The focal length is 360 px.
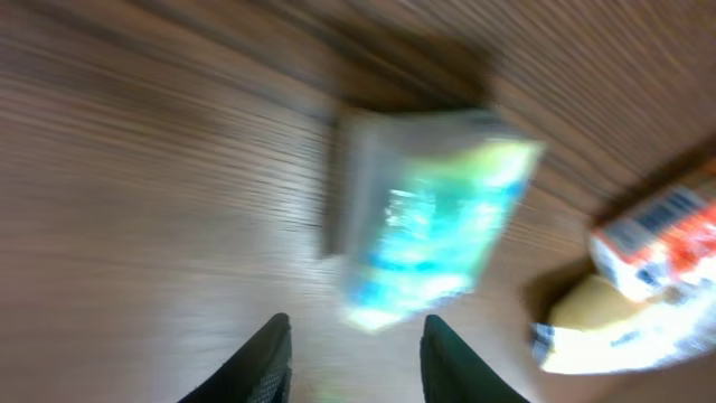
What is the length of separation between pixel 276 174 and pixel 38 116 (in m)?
0.06

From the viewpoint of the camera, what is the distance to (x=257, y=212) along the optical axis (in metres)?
0.12

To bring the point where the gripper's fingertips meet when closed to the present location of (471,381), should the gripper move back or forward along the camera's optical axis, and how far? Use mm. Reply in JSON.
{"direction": "back", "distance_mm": 34}

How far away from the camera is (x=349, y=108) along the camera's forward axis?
10.8cm

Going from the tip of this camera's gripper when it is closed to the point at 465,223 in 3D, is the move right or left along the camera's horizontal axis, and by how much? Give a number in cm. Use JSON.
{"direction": "right", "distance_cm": 3.4}

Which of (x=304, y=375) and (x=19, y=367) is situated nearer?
(x=19, y=367)

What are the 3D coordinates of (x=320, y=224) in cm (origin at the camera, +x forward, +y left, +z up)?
(13.5, 1.3, -0.9)

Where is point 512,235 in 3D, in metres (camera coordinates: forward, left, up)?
(0.182, -0.080, -0.018)

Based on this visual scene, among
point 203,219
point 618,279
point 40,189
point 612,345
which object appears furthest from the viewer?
point 612,345

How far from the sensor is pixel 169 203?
109 mm

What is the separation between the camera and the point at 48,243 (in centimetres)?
10.5

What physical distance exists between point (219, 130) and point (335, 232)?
0.193ft

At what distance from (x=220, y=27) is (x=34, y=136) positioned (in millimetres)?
52

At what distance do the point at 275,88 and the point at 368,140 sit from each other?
0.097ft

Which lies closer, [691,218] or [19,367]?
[19,367]

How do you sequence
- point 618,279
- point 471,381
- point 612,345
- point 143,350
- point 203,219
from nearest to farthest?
point 471,381 → point 203,219 → point 143,350 → point 618,279 → point 612,345

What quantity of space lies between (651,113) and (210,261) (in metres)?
0.19

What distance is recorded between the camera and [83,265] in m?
0.11

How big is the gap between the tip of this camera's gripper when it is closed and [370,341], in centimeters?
12.0

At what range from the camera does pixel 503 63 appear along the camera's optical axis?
11.6 centimetres

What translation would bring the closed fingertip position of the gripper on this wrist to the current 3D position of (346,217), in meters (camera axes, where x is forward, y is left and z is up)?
(0.040, 0.003, 0.028)

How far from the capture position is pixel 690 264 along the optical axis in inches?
7.95

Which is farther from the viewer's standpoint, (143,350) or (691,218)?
(691,218)

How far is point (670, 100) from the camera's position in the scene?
15.5 cm

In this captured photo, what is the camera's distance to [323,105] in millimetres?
105

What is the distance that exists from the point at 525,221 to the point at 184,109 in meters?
0.16

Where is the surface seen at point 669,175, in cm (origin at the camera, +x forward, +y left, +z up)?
(19.5, -17.1, 1.3)
